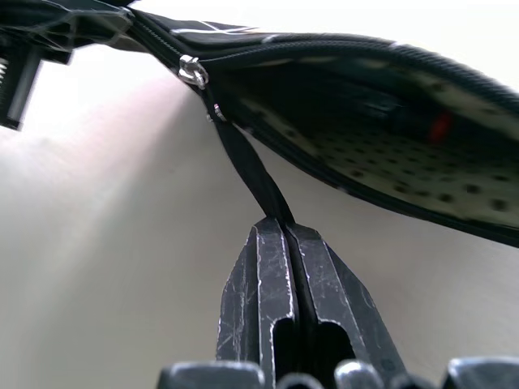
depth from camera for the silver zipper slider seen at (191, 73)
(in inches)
4.2 in, roughly.
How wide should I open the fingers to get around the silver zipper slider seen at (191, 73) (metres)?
Roughly 0.011 m.
